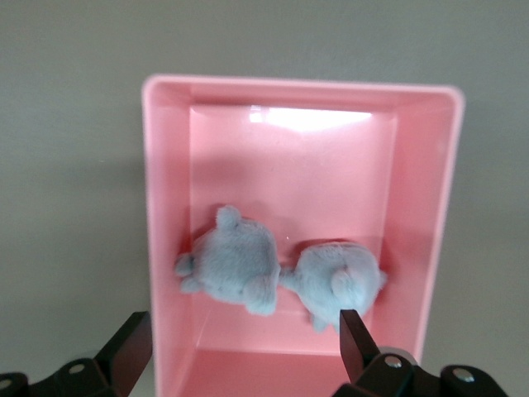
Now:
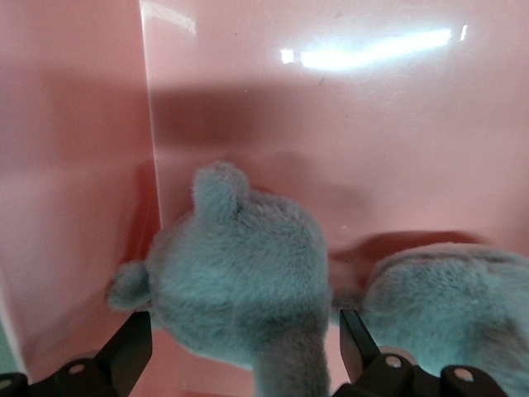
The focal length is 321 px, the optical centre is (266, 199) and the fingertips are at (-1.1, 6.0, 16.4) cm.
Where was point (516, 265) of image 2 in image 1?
[356, 248]
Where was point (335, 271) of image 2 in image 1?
[282, 259]
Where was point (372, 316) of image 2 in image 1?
[297, 275]
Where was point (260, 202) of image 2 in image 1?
[246, 222]
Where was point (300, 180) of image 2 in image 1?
[264, 214]
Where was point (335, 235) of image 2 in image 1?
[282, 242]
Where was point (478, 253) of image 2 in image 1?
[342, 244]
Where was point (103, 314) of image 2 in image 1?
[172, 277]
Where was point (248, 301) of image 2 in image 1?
[241, 263]
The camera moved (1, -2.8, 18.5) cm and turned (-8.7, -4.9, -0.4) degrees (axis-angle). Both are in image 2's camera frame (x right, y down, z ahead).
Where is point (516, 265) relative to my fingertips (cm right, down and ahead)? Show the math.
In image 1: (356, 248)
Lens distortion: small
Without the rotation = (356, 248) rotated by (8.7, 4.9, 0.4) degrees = (385, 200)
Disparity in x = 385 - 516 = -131 px
Pixels from centre = 385 - 266 = 119 px
Depth = (focal length * move right - pixels from centre * move ahead) / disparity = (321 * 1 - 119 * 18.5) / (-131) = (321 - 2201.5) / (-131) = -1880.5 / (-131) = 14.4 cm
Right of the camera: about 11.4 cm
Down from the camera: about 3.0 cm
From the fingertips = (right, down, depth) - fingertips = (11.4, 3.0, 14.4) - (-1.1, 6.0, 16.4) = (12.5, -3.0, -2.0) cm
Is that point where the fingertips would close? no
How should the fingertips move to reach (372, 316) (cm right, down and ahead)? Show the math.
In image 1: (297, 275)
Lens distortion: small
Without the rotation = (297, 275) rotated by (8.7, 4.9, 0.4) degrees = (324, 226)
Disparity in y = 226 - 316 = -90 px
Pixels from centre = 226 - 199 = 27 px
Depth = (focal length * move down - pixels from centre * move ahead) / disparity = (321 * (-2.8) - 27 * 18.5) / (-90) = (-898.8 - 499.5) / (-90) = -1398.3 / (-90) = 15.5 cm
Right of the camera = (x - centre x) * depth / focal length = (372 - 266) * 15.5 / 321 = 5.1 cm
Down from the camera = (y - centre y) * depth / focal length = (316 - 199) * 15.5 / 321 = 5.6 cm
From the fingertips = (right, down, depth) - fingertips = (5.1, 5.6, 15.5) - (-1.1, 6.0, 16.4) = (6.2, -0.4, -0.9) cm
Is that point where the fingertips would close? no
